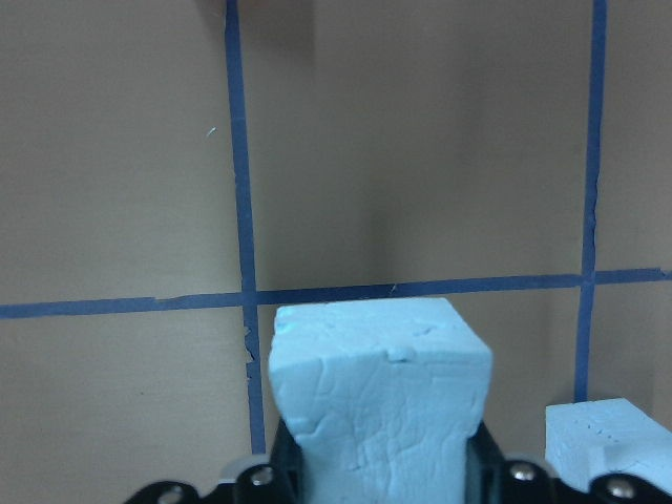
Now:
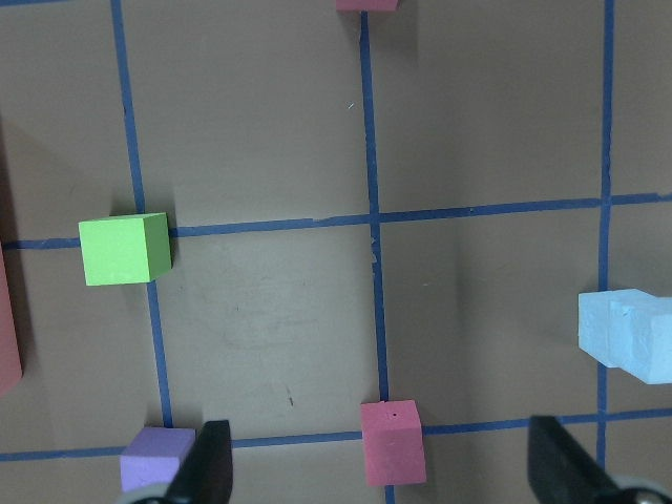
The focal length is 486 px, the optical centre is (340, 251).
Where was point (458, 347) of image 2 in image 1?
hidden
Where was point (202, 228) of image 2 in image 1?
out of view
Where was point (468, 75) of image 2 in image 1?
[392, 89]
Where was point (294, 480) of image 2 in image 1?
out of view
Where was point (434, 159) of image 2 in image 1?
[339, 212]
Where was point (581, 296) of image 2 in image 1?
[550, 410]
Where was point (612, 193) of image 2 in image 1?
[597, 268]
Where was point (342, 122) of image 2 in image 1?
[199, 153]
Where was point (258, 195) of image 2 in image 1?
[69, 261]
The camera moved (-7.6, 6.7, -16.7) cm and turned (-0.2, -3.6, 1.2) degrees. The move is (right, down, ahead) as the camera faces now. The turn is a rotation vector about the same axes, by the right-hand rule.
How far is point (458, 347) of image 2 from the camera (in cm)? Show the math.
In image 1: hidden, so can't triangulate
Depth ≈ 52.7 cm
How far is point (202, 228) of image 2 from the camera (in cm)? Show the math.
In image 1: out of view, so can't triangulate
Depth ≈ 50.7 cm
